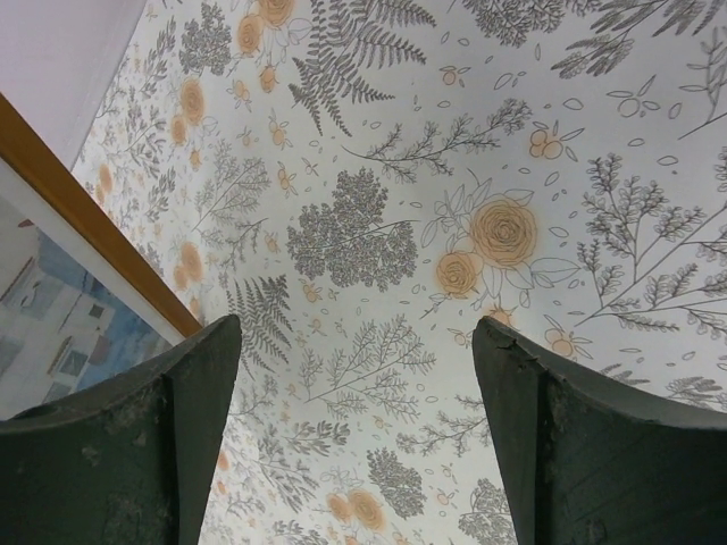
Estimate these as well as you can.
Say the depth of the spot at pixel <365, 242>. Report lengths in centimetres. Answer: From where the picture was taken, the spot at pixel <365, 242> is about 32.2 centimetres away.
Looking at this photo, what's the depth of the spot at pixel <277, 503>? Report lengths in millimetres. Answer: In this image, the depth of the spot at pixel <277, 503> is roughly 507 millimetres.
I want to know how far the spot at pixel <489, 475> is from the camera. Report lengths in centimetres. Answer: Measured from the camera, the spot at pixel <489, 475> is 30.0 centimetres away.
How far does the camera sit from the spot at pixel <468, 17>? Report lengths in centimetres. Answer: The camera is separated from the spot at pixel <468, 17> by 23.5 centimetres.
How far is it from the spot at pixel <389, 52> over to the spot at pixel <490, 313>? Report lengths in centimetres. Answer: distance from the spot at pixel <389, 52> to the spot at pixel <490, 313> is roughly 17.1 centimetres
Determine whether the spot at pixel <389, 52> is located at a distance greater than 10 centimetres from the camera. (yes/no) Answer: yes
